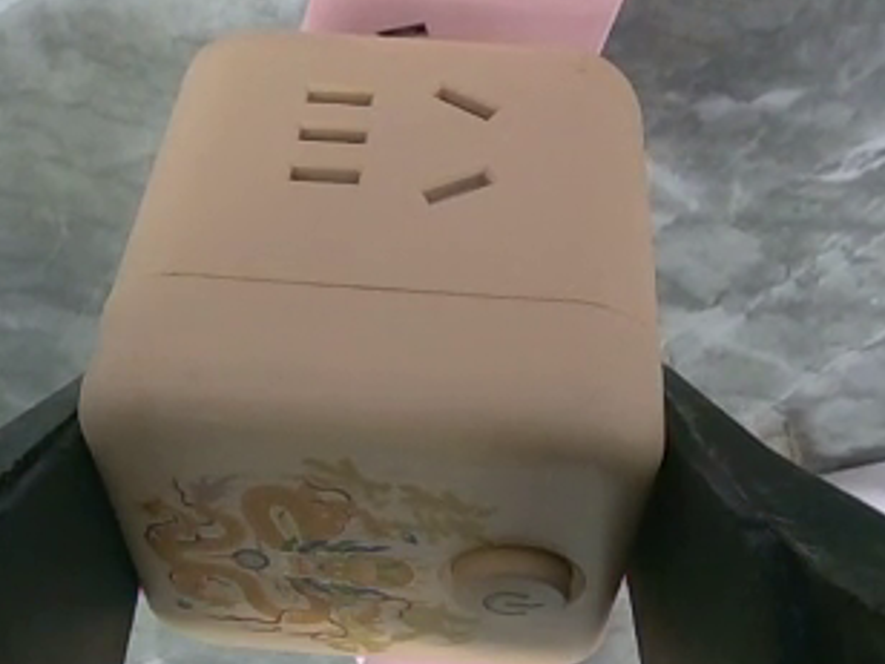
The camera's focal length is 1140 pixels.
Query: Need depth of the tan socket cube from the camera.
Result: 10.3 cm.
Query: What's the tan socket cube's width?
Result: 5.4 cm.
